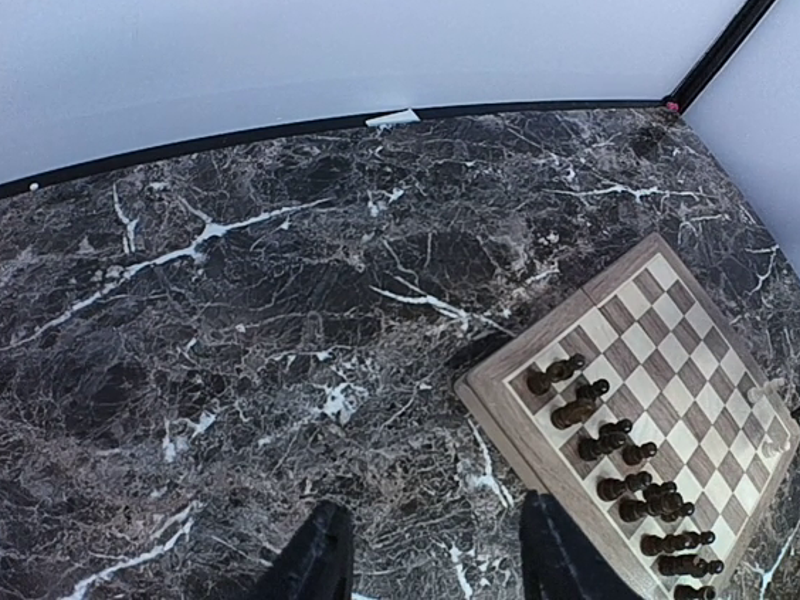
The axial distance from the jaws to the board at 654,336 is 27.9 centimetres.
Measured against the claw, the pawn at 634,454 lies right.
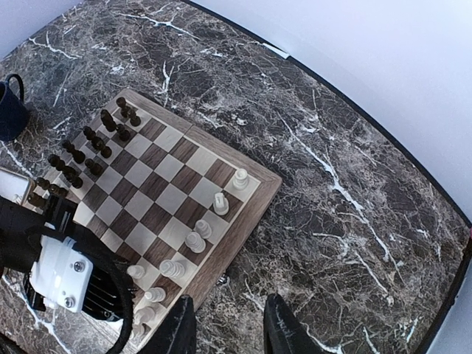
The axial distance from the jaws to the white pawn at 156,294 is 10.6 centimetres.
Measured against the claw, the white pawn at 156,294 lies left.
